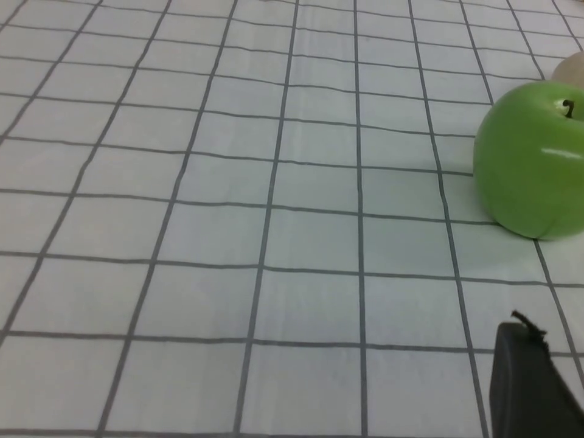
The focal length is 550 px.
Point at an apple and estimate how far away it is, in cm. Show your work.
Position in the image: (553, 140)
Opposite edges: (527, 236), (577, 87)
Apparent size = sqrt((577 - 527)^2 + (236 - 87)^2) = 157 px
True size: about 7.8 cm
Distance = focal length * true size / apparent size = 550 * 7.8 / 157 = 27.3 cm
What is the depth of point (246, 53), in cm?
39.1
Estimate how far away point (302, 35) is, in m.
0.421
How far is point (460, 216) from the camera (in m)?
0.301
